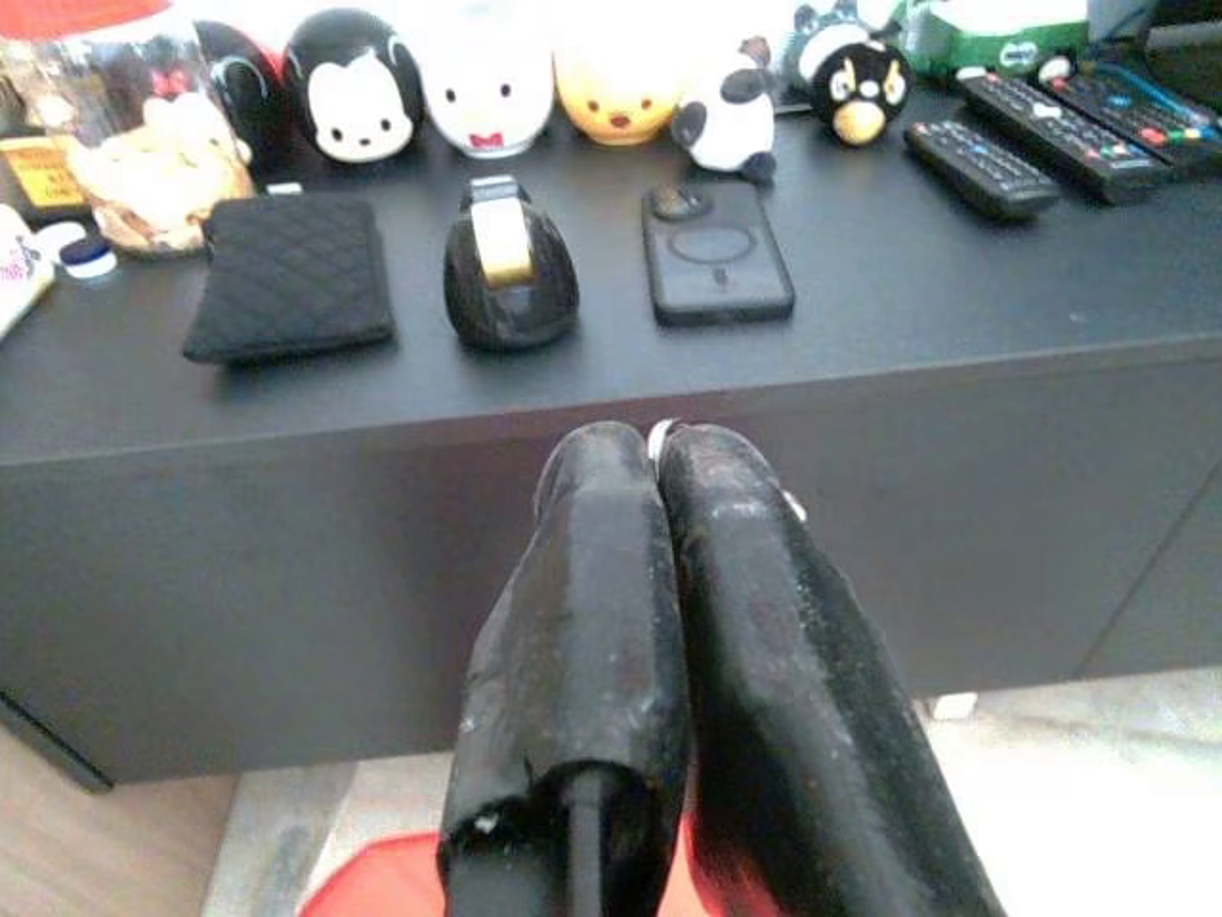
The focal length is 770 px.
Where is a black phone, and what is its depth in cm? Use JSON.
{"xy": [715, 255], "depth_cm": 42.7}
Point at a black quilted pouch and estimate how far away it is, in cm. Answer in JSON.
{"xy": [291, 277], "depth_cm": 41.7}
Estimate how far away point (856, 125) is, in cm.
53.8
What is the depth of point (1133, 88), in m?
0.553
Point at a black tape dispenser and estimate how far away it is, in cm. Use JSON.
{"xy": [510, 277], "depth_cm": 37.4}
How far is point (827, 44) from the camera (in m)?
0.579
